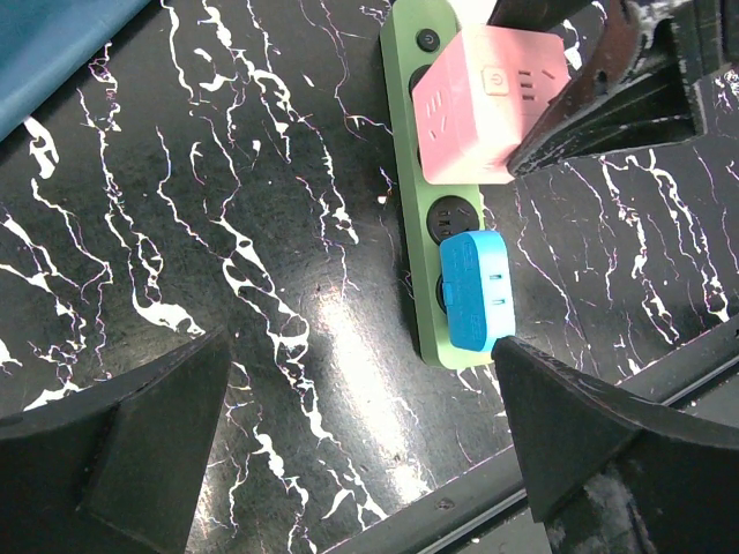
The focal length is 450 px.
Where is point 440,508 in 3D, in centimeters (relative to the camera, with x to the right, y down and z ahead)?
(4.7, 15.4, 30.3)

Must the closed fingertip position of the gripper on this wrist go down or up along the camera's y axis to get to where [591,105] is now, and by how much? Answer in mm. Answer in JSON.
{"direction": "up", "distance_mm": 83}

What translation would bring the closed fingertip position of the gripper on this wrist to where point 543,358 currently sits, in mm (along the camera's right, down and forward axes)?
(47, 1, -33)

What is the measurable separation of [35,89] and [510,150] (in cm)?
26.6

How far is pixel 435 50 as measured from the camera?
30.1 cm

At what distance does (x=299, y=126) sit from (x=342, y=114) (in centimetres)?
3.1

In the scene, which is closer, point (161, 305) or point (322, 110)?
point (161, 305)

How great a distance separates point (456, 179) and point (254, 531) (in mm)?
240

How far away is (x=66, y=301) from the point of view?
0.843ft

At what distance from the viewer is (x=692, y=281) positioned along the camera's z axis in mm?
376

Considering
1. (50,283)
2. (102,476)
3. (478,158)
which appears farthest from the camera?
(50,283)

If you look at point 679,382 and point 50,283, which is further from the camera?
point 679,382

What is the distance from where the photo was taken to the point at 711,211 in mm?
389

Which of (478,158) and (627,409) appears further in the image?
(478,158)

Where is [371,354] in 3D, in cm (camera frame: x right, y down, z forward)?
(0.0, 4.9, 30.0)

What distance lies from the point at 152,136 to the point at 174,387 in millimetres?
228

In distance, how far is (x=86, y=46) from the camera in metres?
0.26

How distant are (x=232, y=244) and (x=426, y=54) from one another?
17.9 cm

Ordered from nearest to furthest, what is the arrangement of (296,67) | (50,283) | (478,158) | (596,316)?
(478,158) → (50,283) → (296,67) → (596,316)

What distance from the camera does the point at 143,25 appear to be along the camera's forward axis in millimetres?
283

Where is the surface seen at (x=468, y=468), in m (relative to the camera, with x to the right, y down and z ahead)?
(0.067, 0.129, 0.309)

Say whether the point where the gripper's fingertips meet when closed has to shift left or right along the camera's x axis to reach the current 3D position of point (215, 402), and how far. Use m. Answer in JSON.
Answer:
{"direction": "left", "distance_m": 0.044}

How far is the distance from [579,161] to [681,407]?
0.22m

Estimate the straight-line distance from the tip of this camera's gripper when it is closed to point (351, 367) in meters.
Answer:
0.15

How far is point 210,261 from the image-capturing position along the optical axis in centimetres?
28.0

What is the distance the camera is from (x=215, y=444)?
27.0cm

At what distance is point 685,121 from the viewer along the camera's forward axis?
7.07 inches
